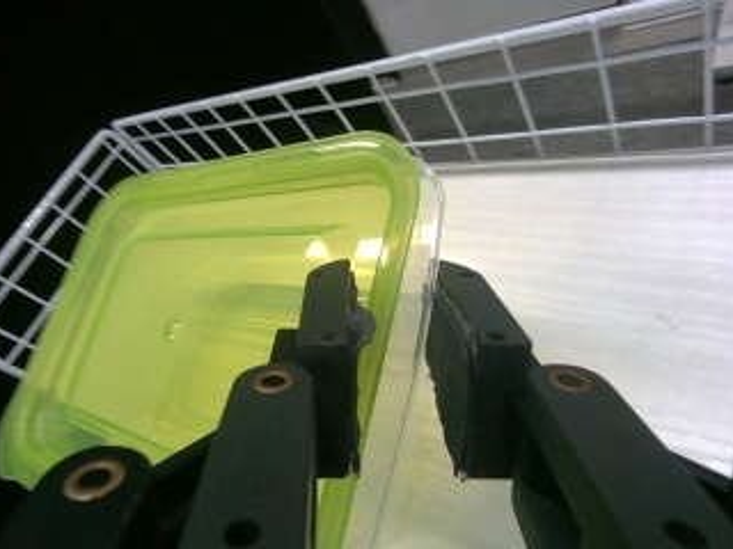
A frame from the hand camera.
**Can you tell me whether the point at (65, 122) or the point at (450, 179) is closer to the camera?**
point at (450, 179)

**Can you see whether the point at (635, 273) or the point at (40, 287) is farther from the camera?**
point at (40, 287)

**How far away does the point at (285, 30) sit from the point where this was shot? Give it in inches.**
50.5

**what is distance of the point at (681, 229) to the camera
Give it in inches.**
5.6

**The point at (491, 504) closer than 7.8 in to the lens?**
Yep

